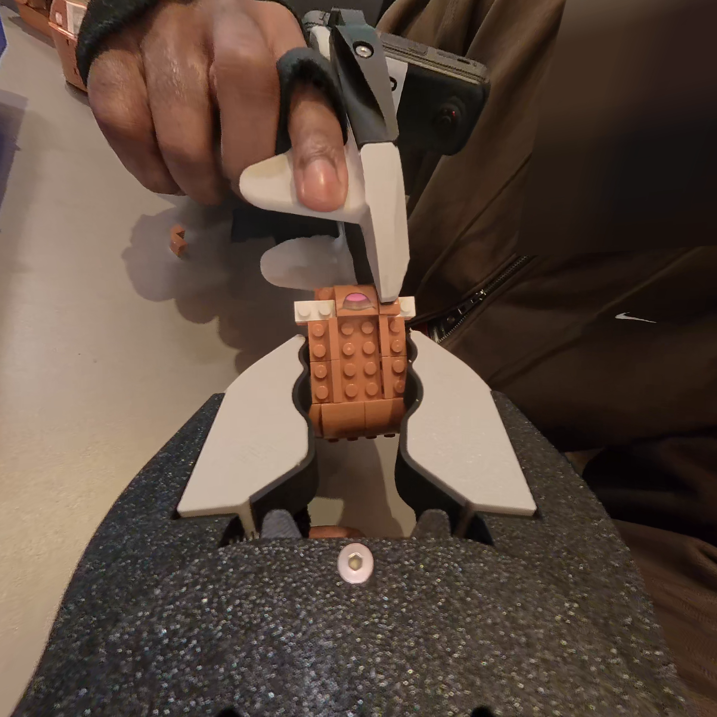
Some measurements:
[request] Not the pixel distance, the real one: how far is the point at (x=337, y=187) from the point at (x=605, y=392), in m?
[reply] In the real scene, the point at (x=337, y=187) and the point at (x=605, y=392) are separated by 0.233 m, point to point.
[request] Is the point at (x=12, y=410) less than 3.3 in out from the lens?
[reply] no
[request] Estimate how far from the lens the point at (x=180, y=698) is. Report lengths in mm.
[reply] In camera coordinates, the point at (x=180, y=698) has a depth of 37 mm.
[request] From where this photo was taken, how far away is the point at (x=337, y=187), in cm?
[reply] The point at (x=337, y=187) sits 10.5 cm from the camera.
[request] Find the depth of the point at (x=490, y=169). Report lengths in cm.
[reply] From where the picture was taken, the point at (x=490, y=169) is about 25.6 cm away.
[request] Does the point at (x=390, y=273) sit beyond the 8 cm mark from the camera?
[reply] yes
